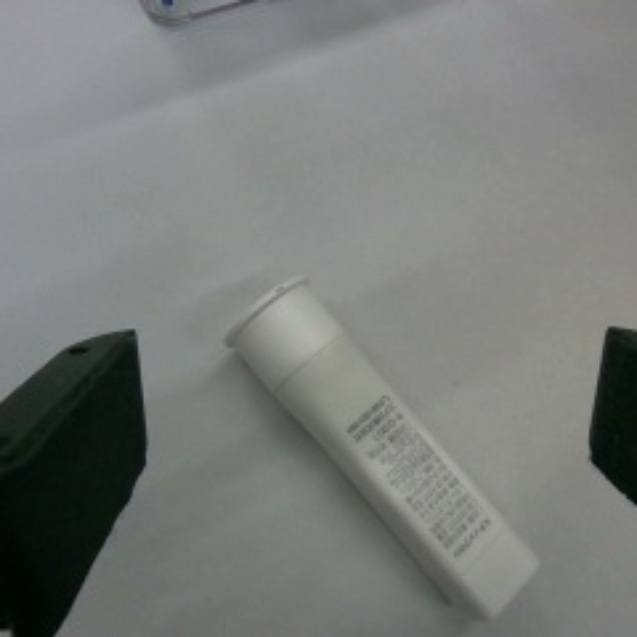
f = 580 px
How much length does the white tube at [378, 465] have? Roughly 9 cm at its longest.
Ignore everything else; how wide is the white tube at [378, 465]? roughly 2 cm
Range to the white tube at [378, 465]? The white tube at [378, 465] sits about 13 cm away.
